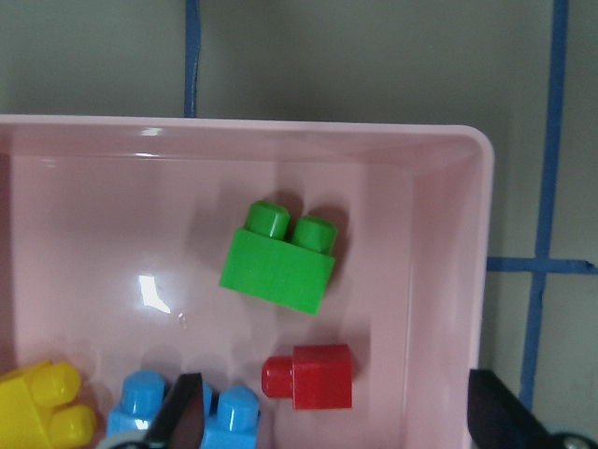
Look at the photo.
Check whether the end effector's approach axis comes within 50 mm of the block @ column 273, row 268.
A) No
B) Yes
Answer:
B
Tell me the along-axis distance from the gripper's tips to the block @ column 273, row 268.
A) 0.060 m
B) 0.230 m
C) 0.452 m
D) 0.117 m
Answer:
D
